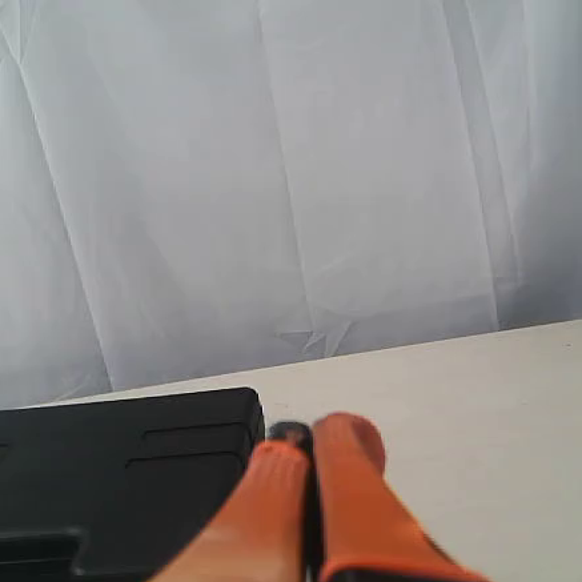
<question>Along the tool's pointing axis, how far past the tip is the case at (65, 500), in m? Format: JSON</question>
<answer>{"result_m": 0.264}</answer>
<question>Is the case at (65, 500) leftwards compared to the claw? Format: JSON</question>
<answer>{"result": true}</answer>
